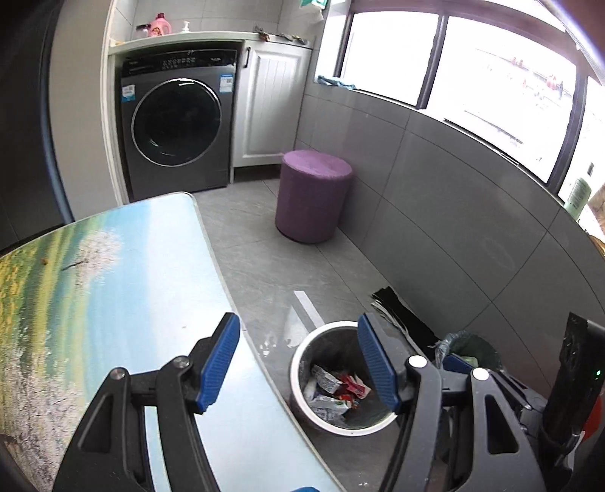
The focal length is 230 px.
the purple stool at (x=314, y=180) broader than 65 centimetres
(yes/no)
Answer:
no
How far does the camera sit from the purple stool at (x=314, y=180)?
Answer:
Maybe 33.3 inches.
